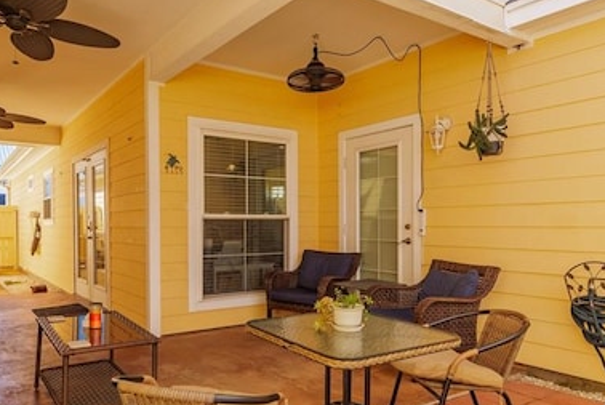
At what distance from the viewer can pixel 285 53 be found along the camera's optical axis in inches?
186

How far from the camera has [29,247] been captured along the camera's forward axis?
1011cm

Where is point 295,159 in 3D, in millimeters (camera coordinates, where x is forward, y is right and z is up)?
(5574, -115, 503)

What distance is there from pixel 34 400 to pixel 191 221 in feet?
7.55

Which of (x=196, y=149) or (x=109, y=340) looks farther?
(x=196, y=149)

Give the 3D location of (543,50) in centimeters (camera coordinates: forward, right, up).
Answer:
(374, 175, 112)

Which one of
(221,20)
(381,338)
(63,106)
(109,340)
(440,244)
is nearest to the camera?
(381,338)

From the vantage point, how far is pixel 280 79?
546cm

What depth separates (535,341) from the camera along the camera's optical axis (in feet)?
12.1

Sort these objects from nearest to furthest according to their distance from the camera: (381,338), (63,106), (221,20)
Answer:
1. (381,338)
2. (221,20)
3. (63,106)

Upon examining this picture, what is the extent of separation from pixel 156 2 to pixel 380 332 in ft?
9.55

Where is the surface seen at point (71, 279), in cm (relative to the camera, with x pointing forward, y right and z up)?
(710, -373, -124)

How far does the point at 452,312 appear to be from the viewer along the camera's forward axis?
337cm

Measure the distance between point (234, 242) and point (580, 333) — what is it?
3.20 metres

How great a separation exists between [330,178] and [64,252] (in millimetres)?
4829

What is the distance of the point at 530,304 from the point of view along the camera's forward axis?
374cm

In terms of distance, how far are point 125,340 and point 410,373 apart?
1.63m

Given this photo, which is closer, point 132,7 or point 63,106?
point 132,7

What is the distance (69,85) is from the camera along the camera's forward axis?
548 centimetres

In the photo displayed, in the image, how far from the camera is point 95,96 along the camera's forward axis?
19.7 ft

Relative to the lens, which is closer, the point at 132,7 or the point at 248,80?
the point at 132,7

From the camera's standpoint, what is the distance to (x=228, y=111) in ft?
16.6

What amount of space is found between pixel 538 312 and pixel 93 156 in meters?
5.44
